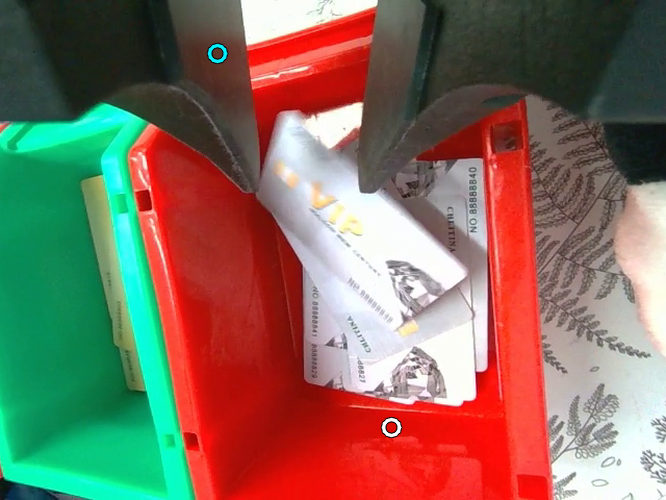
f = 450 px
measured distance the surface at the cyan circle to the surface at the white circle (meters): 0.167
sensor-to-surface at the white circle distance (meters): 0.193
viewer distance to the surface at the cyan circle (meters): 0.076
